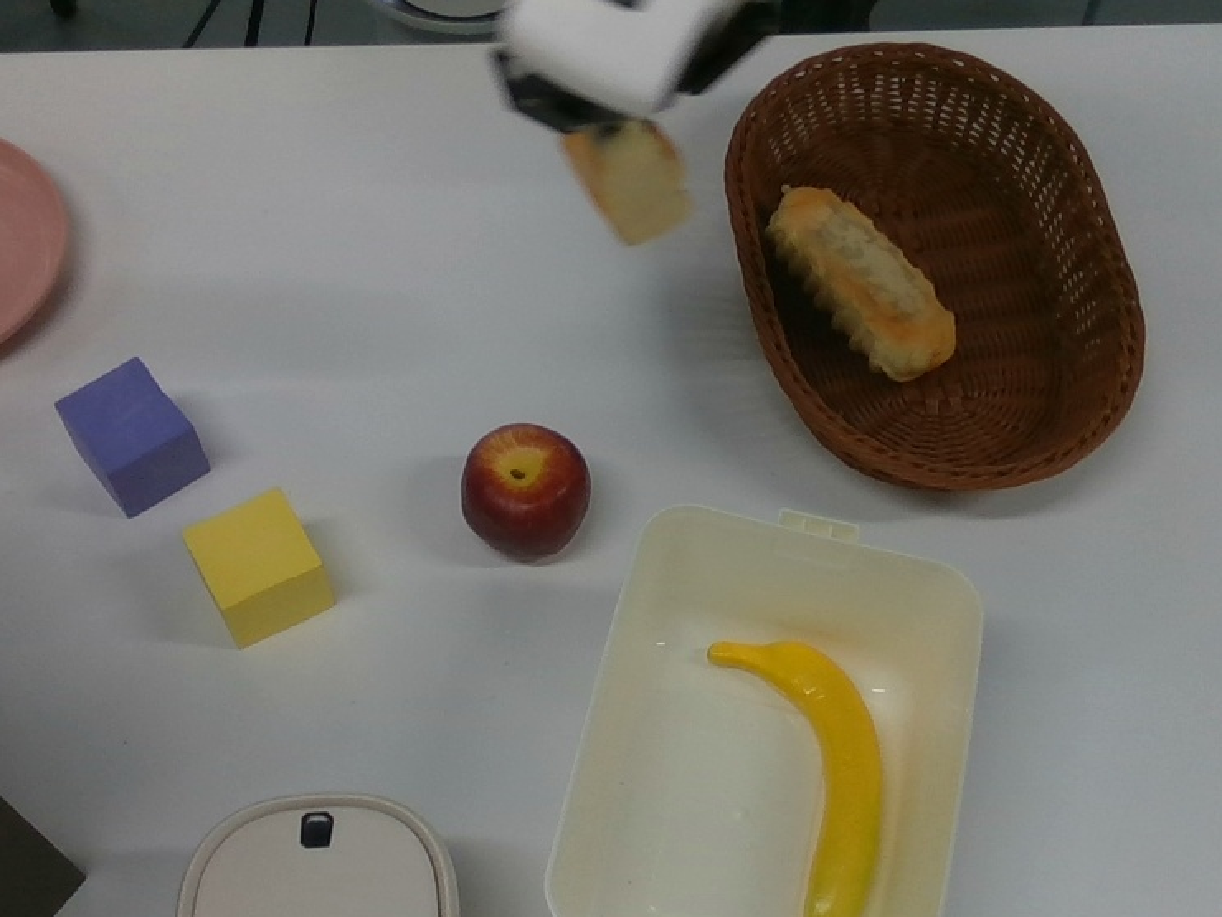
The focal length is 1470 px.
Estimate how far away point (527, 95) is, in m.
0.64
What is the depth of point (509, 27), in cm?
52.4
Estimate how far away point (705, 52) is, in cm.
60.1
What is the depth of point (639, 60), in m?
0.52
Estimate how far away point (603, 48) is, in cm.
52.0
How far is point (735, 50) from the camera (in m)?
0.67
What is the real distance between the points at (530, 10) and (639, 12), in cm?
3.8
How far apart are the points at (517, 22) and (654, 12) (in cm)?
4.9
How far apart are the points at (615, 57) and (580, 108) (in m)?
0.17
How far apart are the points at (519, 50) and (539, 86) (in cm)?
12.1
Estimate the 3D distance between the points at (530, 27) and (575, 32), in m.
0.02
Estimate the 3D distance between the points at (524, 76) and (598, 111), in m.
0.06
